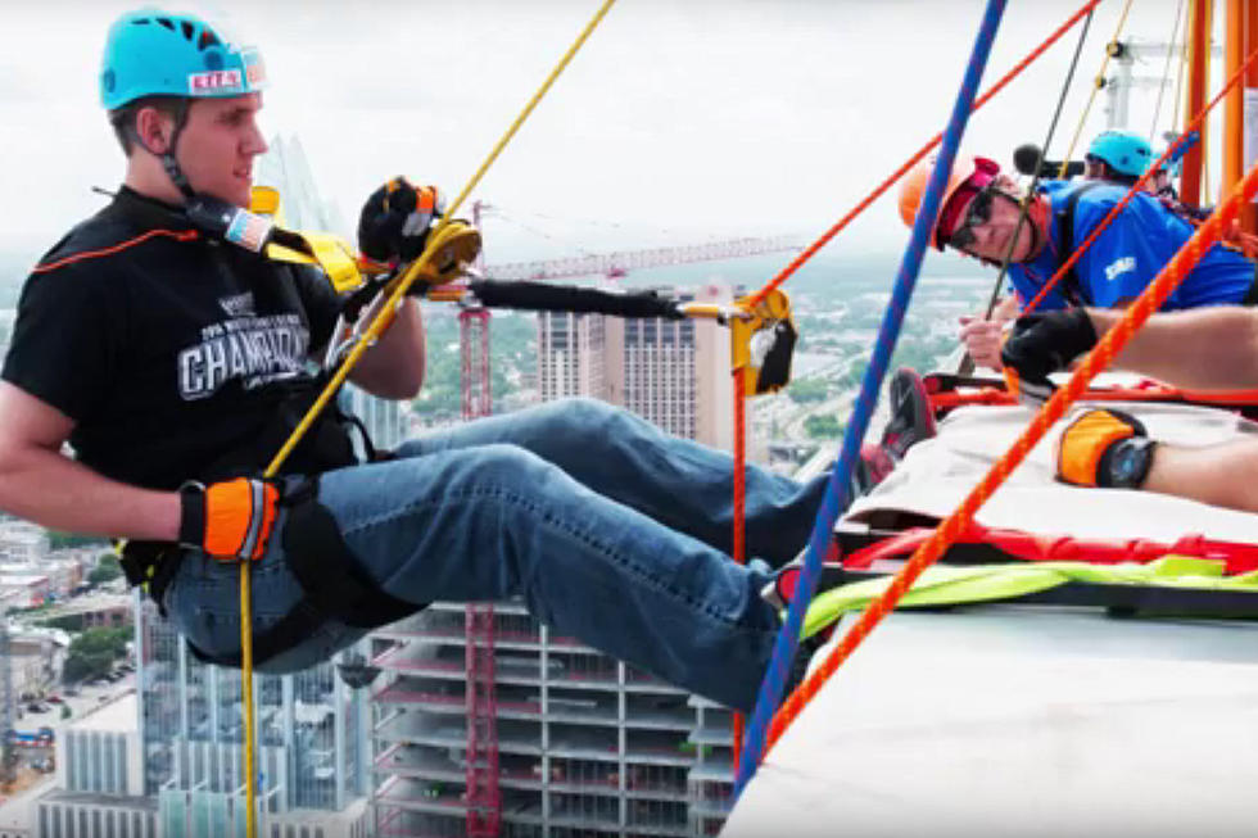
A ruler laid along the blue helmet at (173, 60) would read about 0.26 meters.
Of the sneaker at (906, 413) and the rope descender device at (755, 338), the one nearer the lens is the rope descender device.
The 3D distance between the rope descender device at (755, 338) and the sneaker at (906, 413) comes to 0.75 meters.
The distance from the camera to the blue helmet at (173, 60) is 3.62 meters.
